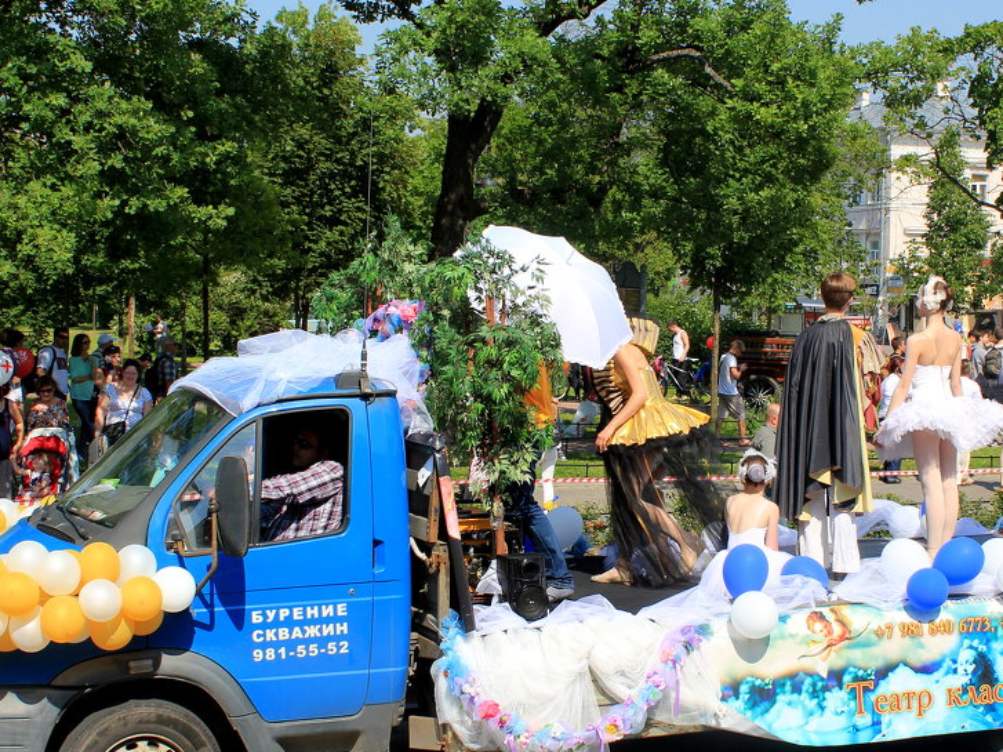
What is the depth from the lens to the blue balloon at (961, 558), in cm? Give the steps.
Edge pixels: (943, 575), (979, 543)
Physical size parallel to the image plane ~ 23.7 cm
Size in the image = sqrt((979 - 943)**2 + (575 - 543)**2) = 48 px
Focal length ~ 1410 px
Depth = focal length * physical size / size in the image = 1410 * 23.7 / 48 = 696.2 cm
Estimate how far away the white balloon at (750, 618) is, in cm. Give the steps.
Edge pixels: (729, 615), (778, 615)
Physical size parallel to the image plane ~ 22.0 cm
Size in the image = 778 - 729 = 49 px
Depth = focal length * physical size / size in the image = 1410 * 22.0 / 49 = 633.1 cm
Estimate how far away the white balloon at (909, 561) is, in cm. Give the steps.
Edge pixels: (882, 571), (924, 546)
Physical size parallel to the image plane ~ 24.2 cm
Size in the image = sqrt((924 - 882)**2 + (571 - 546)**2) = 49 px
Depth = focal length * physical size / size in the image = 1410 * 24.2 / 49 = 696.4 cm
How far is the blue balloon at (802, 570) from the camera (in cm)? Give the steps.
Edge pixels: (783, 564), (829, 579)
Physical size parallel to the image plane ~ 24.2 cm
Size in the image = sqrt((829 - 783)**2 + (579 - 564)**2) = 48 px
Depth = focal length * physical size / size in the image = 1410 * 24.2 / 48 = 710.9 cm
